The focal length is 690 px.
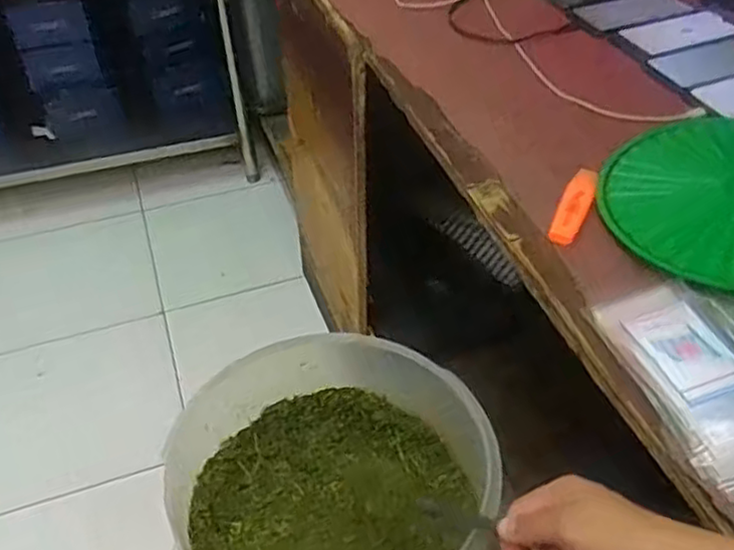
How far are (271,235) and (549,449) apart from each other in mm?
1181

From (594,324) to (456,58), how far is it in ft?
1.463

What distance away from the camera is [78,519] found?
38.77 inches

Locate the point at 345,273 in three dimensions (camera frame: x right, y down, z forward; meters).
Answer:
(-0.038, -0.003, 1.250)

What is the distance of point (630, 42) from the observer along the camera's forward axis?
0.879 m

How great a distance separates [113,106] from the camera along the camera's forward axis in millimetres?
1931

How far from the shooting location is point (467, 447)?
0.613m

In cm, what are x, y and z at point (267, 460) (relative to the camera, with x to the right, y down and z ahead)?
(-8.9, 16.6, 62.3)

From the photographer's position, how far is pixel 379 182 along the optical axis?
1205 mm

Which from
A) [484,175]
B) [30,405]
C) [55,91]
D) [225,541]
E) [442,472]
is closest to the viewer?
[225,541]

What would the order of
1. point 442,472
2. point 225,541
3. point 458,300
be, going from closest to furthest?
point 225,541
point 442,472
point 458,300

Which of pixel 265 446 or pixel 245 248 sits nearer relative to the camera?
pixel 265 446

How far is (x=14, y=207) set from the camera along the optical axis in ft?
6.445

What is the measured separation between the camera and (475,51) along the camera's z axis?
855 millimetres

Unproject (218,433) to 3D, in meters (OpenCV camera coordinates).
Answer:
(-0.127, 0.135, 0.597)

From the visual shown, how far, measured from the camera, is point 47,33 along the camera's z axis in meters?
1.837

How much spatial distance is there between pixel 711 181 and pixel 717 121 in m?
0.102

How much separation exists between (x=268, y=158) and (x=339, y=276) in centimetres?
77.8

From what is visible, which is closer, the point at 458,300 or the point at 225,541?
the point at 225,541

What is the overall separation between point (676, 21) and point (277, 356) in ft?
2.211

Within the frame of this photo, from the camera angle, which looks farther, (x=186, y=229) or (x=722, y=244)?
(x=186, y=229)

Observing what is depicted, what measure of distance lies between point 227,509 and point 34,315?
4.937 ft

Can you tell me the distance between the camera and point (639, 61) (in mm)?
854
